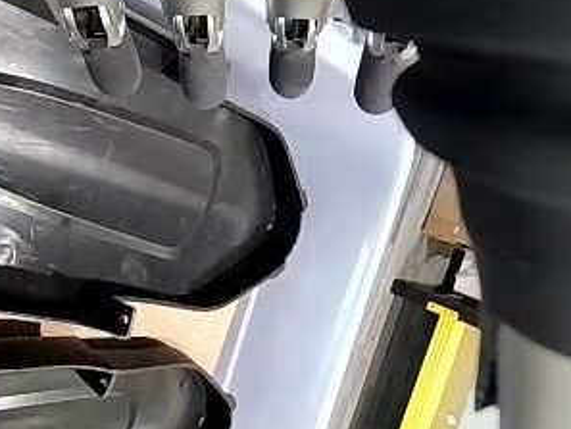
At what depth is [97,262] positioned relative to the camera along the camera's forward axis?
31.6 centimetres

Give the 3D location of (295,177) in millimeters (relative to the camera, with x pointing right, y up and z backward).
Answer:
(6, 24, -404)

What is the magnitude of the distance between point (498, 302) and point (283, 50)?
0.116 m

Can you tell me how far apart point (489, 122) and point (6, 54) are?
247 mm

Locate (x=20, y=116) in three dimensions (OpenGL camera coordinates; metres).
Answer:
(-0.121, 0.045, -0.265)

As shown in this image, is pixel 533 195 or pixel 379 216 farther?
pixel 379 216

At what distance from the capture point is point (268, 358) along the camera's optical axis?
0.465 m

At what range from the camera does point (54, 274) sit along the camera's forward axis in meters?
0.295

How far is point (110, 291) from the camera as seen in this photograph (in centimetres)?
31.6

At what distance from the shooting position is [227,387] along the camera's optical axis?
472mm

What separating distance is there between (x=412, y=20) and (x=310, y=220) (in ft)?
1.298

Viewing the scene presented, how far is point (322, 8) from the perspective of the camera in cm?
15.0

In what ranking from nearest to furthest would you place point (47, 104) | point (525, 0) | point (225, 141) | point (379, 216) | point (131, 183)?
point (525, 0) < point (47, 104) < point (131, 183) < point (225, 141) < point (379, 216)

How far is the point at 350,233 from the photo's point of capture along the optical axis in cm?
45.1

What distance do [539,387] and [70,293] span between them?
0.881ft

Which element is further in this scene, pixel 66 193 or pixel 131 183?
pixel 131 183

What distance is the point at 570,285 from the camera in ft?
0.194

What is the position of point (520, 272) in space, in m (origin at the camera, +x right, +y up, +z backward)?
(0.024, -0.006, -0.063)

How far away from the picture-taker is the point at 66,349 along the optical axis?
28.8cm

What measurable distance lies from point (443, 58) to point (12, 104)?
9.61 inches

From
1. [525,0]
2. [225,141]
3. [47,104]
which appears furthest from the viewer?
[225,141]

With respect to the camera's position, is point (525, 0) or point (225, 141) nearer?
point (525, 0)

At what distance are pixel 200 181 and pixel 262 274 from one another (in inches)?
3.18
